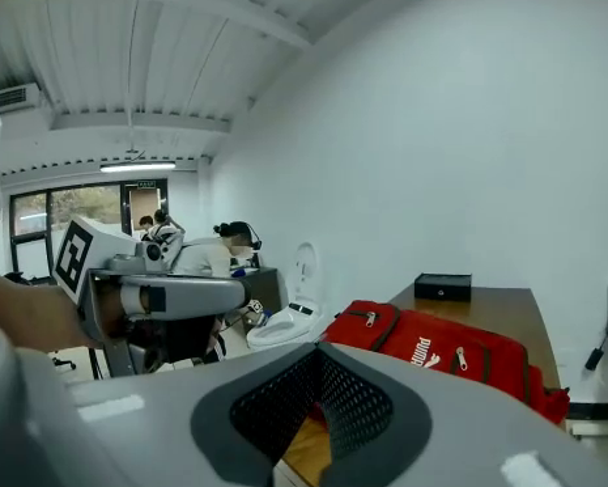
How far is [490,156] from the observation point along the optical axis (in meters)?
0.62

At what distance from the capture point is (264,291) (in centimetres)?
201.5

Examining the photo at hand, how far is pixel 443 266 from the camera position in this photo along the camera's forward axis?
0.85m

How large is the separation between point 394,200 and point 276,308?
1.62 m

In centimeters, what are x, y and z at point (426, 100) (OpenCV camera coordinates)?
(62.2, -75.8, 79.1)

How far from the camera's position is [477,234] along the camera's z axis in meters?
0.71

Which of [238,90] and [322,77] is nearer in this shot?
[322,77]

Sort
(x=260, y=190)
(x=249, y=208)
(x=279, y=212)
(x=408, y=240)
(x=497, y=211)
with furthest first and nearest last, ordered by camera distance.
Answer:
(x=249, y=208)
(x=260, y=190)
(x=279, y=212)
(x=408, y=240)
(x=497, y=211)

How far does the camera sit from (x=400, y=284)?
1035mm

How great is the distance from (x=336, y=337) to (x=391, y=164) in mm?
993

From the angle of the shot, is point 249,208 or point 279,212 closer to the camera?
point 279,212

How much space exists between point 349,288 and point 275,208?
42.60 inches

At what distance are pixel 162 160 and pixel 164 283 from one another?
181.21 inches

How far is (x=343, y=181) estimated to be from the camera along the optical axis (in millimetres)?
1273

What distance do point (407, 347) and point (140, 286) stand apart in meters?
0.40

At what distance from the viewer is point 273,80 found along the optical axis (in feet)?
5.83

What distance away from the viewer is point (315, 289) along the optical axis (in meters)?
1.51

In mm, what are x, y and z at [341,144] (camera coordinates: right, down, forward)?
(246, -666, 1239)

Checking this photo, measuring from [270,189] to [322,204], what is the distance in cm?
76.9

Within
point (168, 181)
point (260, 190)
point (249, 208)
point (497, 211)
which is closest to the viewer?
point (497, 211)

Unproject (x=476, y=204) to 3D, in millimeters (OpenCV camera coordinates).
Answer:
(780, -184, 706)

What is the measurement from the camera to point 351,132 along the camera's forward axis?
1.17 m
